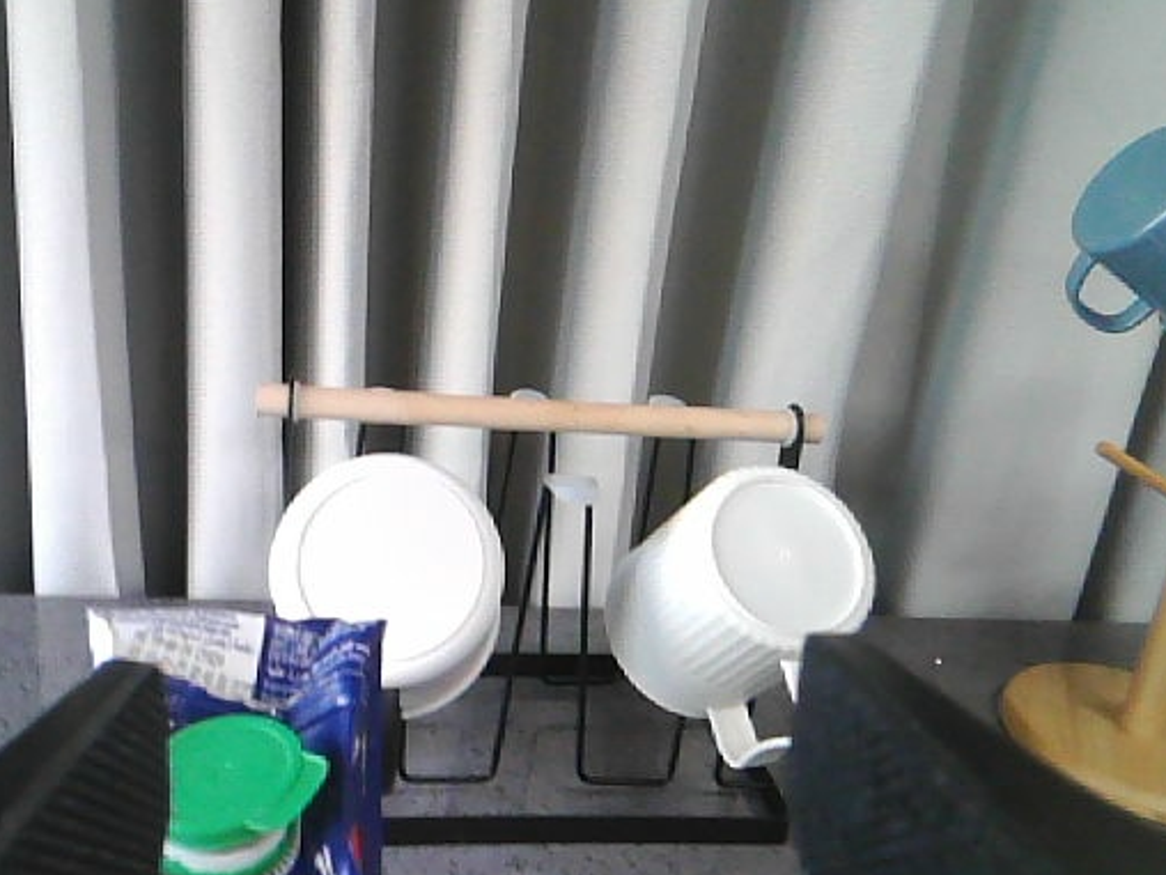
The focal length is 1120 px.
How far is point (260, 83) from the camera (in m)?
0.544
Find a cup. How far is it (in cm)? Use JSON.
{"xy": [758, 566], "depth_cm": 42.9}
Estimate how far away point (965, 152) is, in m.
0.649
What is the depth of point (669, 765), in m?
0.538
